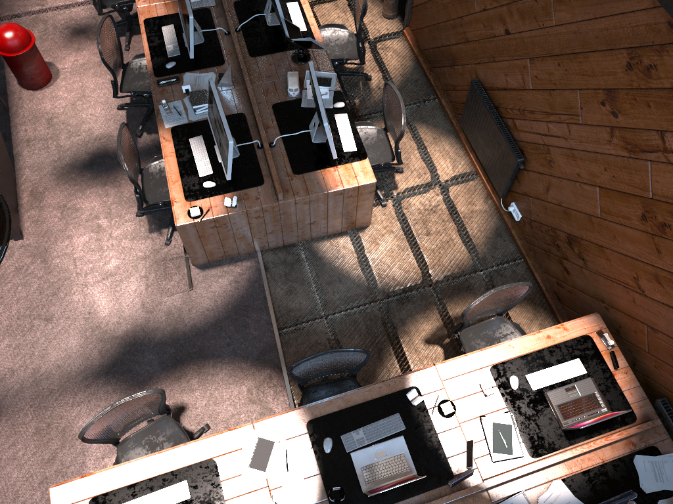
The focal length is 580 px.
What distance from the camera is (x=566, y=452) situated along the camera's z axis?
3.91 m

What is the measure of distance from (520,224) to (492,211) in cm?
35

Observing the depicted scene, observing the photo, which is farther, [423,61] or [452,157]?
[423,61]

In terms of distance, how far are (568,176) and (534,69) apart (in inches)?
35.6

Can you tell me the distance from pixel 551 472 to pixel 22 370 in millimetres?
4258

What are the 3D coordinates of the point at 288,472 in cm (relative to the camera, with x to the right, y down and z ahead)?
(-32, 147, 389)

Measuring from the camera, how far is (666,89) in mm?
3423

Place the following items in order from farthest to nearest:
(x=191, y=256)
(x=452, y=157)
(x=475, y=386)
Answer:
(x=452, y=157)
(x=191, y=256)
(x=475, y=386)

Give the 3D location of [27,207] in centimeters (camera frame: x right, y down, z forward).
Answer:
(-302, -43, 571)

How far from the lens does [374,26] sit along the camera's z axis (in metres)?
7.04

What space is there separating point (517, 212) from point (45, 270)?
4.44 m

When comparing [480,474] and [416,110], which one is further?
[416,110]

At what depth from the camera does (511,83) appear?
16.5 feet

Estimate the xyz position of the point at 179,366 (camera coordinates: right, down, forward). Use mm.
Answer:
(-1337, 979, 4973)

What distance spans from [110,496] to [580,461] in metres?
3.14

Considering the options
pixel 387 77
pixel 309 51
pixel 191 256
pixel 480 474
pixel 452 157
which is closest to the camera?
pixel 480 474

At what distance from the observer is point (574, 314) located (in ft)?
16.6

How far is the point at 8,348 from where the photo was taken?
198 inches

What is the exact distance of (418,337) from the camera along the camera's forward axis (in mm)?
5153

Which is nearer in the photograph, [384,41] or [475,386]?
[475,386]

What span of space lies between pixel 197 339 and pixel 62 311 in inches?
49.5

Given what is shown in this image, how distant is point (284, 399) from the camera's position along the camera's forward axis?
4.86 meters

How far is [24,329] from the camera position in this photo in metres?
5.11
